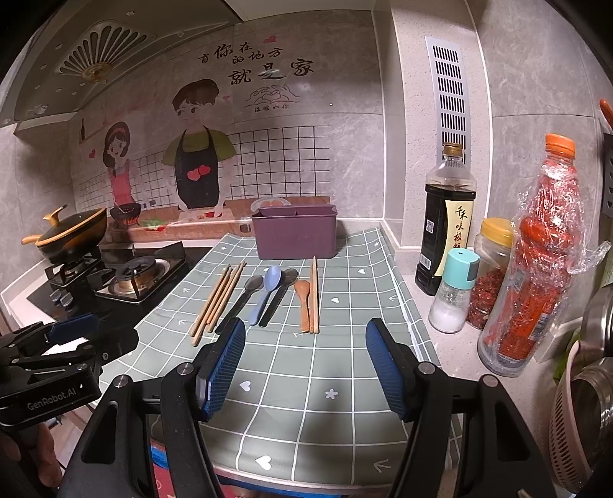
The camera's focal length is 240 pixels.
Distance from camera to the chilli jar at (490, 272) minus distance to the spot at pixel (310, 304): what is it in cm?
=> -12 cm
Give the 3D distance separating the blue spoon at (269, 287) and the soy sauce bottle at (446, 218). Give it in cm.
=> 33 cm
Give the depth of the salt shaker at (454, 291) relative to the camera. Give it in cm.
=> 27 cm
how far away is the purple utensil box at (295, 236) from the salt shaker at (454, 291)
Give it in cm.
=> 35 cm
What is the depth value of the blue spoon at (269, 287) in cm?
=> 44 cm
